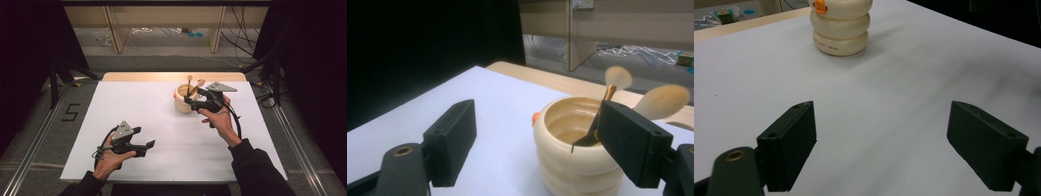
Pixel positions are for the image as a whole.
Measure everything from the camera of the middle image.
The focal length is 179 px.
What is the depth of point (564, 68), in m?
1.838
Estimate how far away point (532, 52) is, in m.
2.335
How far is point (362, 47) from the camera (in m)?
0.891
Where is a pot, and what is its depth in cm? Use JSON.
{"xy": [575, 162], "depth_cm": 16.0}
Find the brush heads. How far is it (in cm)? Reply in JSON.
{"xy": [618, 77], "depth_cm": 19.0}
